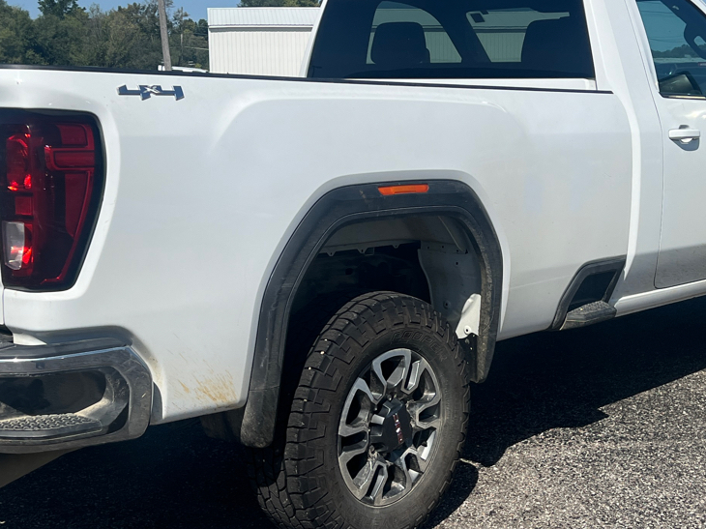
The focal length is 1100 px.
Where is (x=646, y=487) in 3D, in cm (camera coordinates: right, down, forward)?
(117, 89, 431)

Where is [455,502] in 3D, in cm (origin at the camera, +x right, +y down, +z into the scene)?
(39, 92, 422)

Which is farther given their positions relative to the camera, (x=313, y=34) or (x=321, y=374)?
(x=313, y=34)

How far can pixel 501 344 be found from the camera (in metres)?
6.45

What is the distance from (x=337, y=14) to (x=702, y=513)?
3.08m

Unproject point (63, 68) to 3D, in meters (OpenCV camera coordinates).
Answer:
(-0.71, -0.48, 2.76)

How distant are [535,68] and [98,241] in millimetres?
2700

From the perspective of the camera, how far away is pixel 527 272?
412 cm

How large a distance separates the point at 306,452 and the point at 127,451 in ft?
5.64

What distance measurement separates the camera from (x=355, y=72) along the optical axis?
5520mm

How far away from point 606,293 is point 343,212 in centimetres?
173

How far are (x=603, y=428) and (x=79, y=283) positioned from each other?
2956 mm

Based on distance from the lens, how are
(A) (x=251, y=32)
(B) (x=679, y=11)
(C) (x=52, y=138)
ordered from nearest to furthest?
1. (C) (x=52, y=138)
2. (B) (x=679, y=11)
3. (A) (x=251, y=32)

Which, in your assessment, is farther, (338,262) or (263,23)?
(263,23)

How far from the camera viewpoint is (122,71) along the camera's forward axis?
292 cm

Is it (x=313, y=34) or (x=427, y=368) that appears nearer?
(x=427, y=368)

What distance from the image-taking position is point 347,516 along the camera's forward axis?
352cm

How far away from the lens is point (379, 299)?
3605mm

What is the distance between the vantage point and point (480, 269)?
396 cm

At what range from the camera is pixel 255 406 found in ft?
10.7

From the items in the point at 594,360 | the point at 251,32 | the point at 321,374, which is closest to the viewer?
the point at 321,374

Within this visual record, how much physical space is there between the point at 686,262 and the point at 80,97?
320 centimetres

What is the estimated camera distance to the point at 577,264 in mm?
4360
